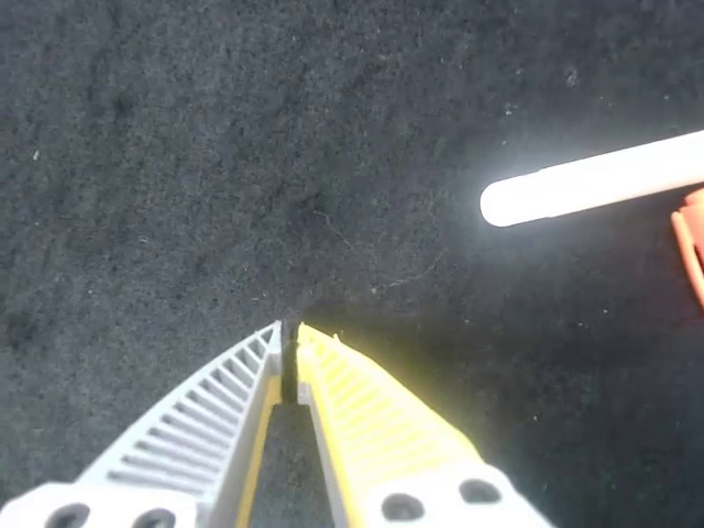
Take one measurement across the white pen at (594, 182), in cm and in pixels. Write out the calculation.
True size ≈ 1.4 cm
Edges: (588, 157), (600, 206)
Size in the image = √((600 - 588)² + (206 - 157)²) = 50 px
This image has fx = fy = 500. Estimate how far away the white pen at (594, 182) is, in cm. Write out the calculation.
Depth = focal length · true size / size in the image = 500 · 1.4 / 50 = 14.0 cm
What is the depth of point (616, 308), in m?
0.14
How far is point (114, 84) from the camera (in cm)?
15.6
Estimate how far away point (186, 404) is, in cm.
9.9
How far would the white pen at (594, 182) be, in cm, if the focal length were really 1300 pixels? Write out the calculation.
Depth = focal length · true size / size in the image = 1300 · 1.4 / 50 = 36.4 cm
